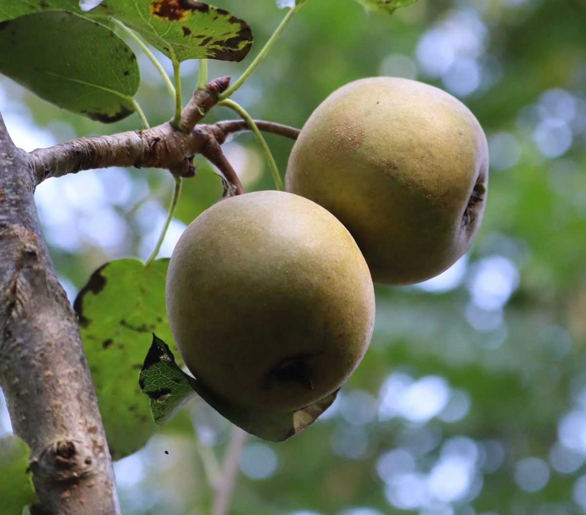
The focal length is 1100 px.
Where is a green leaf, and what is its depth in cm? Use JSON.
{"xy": [123, 343], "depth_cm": 36.1}
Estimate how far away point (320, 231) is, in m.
0.29
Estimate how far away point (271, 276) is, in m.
0.28
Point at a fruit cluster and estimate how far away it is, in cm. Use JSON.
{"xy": [327, 244], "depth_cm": 28.7}
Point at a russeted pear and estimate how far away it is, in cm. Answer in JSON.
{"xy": [269, 302], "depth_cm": 27.4}
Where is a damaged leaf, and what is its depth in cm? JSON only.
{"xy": [186, 386], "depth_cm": 28.7}
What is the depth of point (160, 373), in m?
0.28
